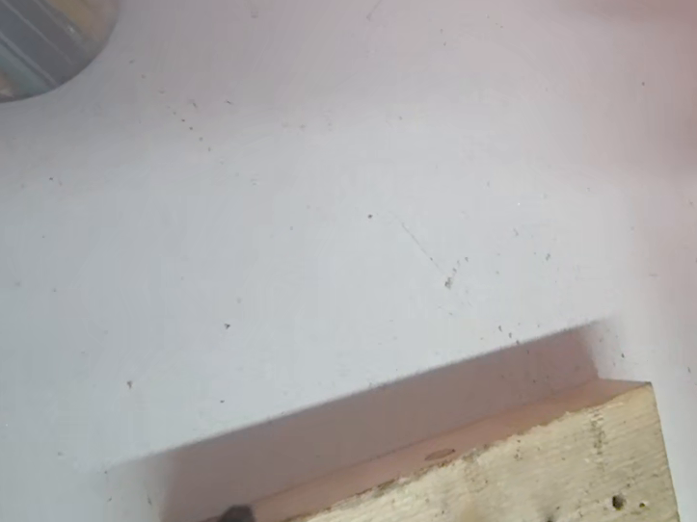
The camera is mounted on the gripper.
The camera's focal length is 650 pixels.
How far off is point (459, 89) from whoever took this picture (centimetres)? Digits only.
30.9
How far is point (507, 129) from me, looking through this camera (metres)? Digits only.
0.314
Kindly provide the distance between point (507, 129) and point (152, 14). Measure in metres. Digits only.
0.164
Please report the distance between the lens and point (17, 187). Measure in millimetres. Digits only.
253
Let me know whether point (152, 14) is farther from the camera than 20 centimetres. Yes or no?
yes
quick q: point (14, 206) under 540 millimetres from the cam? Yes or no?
yes
